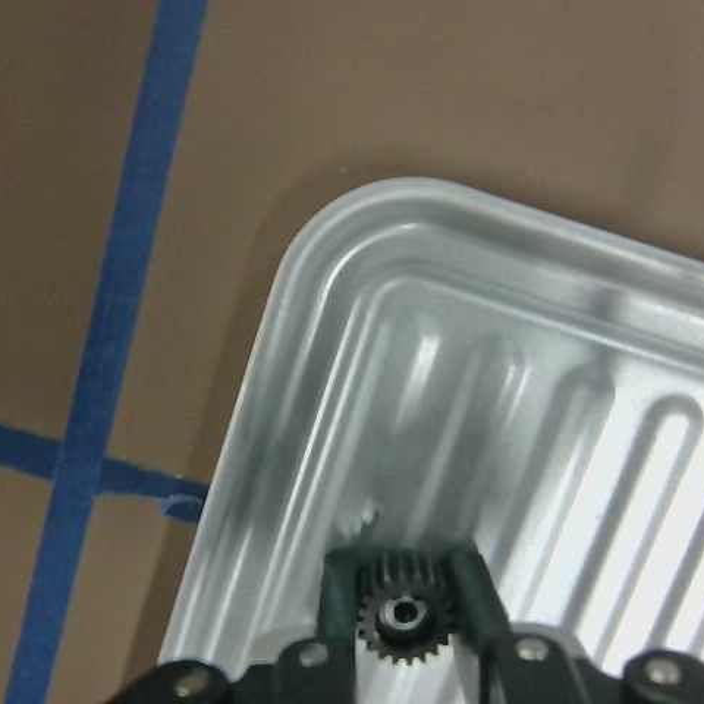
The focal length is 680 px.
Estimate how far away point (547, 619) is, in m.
0.16
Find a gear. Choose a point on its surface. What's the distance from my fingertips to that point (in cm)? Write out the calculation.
Where the fingertips would meet: pixel (402, 597), depth ≈ 16.0 cm
Gear: pixel (405, 615), depth ≈ 14.6 cm
Forward = object depth - fingertip depth = 14.6 - 16.0 = -1.4 cm
Right of the fingertips ≈ 0.0 cm
Down from the fingertips ≈ -0.1 cm
Straight-line distance = sqrt(forward^2 + right^2 + down^2) = sqrt((-1.4)^2 + 0.0^2 + (-0.1)^2) = 1.4 cm
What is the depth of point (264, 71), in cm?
14.3
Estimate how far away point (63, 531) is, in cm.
15.9
